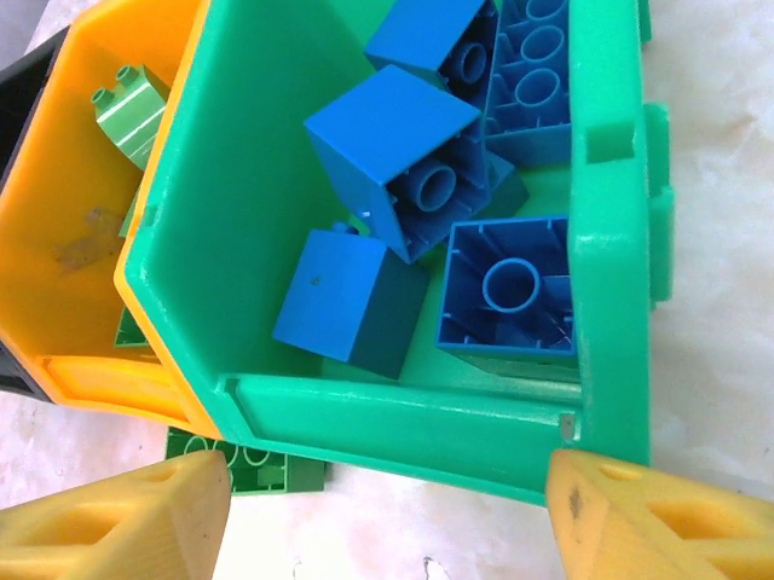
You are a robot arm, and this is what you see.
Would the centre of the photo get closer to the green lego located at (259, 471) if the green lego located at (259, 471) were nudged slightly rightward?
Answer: yes
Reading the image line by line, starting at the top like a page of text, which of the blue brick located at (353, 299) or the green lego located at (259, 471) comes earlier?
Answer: the blue brick
